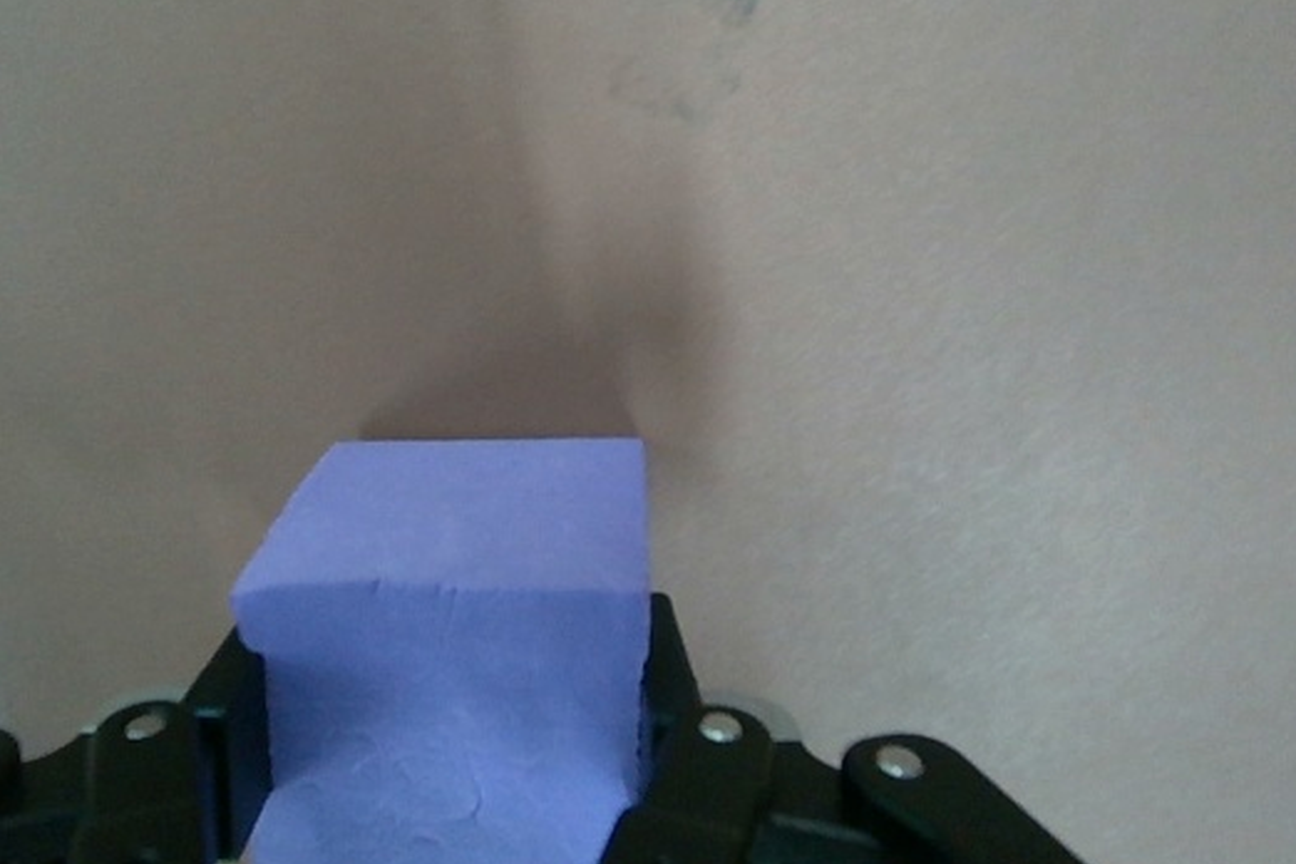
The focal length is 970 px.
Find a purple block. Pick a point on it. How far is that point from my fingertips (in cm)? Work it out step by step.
Where the fingertips would meet: pixel (461, 677), depth ≈ 16.4 cm
Purple block: pixel (445, 607), depth ≈ 12.9 cm
Forward = object depth − fingertip depth = 12.9 − 16.4 = -3.5 cm
Right of the fingertips ≈ 0.0 cm
Down from the fingertips ≈ -2.3 cm
Straight-line distance = √(forward² + right² + down²) = √((-3.5)² + 0.0² + (-2.3)²) = 4.2 cm
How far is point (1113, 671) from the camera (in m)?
0.177
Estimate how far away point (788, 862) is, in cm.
10.5
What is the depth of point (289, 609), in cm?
13.2
